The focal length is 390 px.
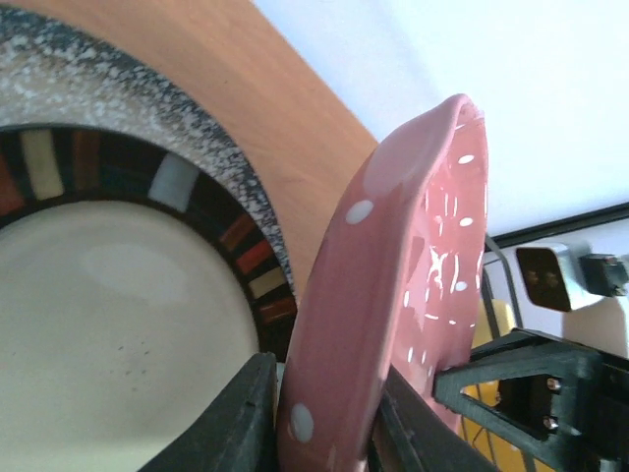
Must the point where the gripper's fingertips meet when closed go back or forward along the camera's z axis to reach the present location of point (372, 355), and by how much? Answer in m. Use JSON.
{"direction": "back", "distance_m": 0.021}

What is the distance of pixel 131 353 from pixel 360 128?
18.33 inches

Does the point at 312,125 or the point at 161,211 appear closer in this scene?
the point at 161,211

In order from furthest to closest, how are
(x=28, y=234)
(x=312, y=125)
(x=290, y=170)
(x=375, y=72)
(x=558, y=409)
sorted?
(x=375, y=72), (x=312, y=125), (x=290, y=170), (x=558, y=409), (x=28, y=234)

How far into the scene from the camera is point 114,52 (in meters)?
0.21

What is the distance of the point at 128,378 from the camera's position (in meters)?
0.18

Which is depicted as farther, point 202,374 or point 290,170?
point 290,170

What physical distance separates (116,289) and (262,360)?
13.2 cm

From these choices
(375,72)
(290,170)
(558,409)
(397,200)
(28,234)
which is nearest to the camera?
(397,200)

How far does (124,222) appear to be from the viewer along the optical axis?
0.650 feet

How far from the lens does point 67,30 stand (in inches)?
7.59

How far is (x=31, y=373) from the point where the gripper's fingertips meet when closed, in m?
0.13

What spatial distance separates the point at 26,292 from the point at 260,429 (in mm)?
139

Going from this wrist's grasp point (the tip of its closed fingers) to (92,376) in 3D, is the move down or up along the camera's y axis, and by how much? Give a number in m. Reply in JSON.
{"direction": "down", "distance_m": 0.027}

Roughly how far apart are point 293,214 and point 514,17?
0.36m

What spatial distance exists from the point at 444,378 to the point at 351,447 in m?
0.17

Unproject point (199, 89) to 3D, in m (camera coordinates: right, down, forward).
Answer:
(-0.087, -0.114, 0.297)

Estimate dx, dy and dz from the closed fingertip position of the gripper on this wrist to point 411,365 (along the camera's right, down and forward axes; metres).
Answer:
(0.051, 0.033, 0.108)

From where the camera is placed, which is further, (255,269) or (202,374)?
(255,269)

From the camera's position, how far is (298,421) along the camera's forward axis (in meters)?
0.08

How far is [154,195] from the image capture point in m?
0.20

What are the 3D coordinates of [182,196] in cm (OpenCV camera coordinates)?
(-7.3, -2.3, 21.6)

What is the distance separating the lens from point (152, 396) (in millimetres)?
188

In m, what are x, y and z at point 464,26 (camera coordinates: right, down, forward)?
(0.181, -0.250, 0.450)

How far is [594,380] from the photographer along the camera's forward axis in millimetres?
206

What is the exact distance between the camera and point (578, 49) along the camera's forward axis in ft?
1.59

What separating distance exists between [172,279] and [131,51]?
157 mm
